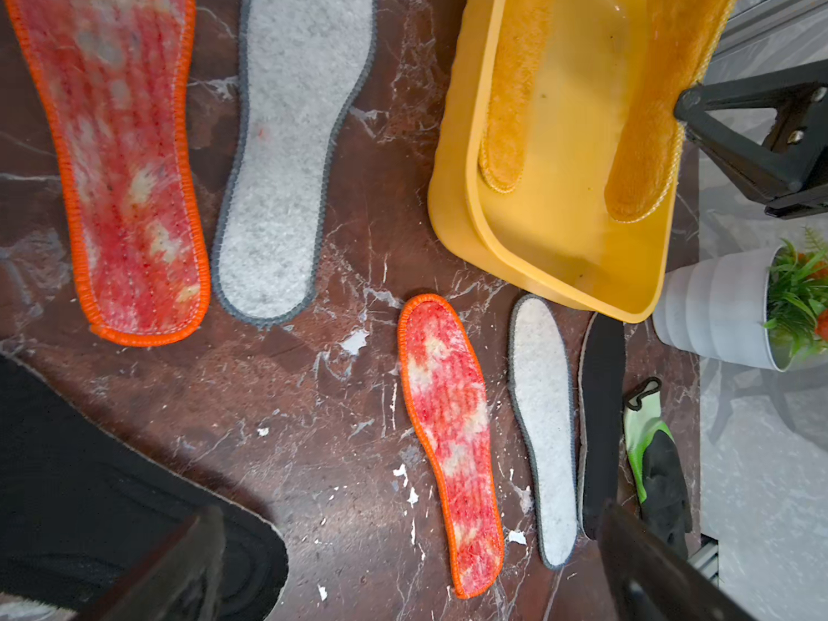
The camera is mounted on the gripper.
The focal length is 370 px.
the black insole at [24, 505] horizontal side vs hand: left
remaining fingertip advance to the black insole at [24, 505]: 0.050 meters
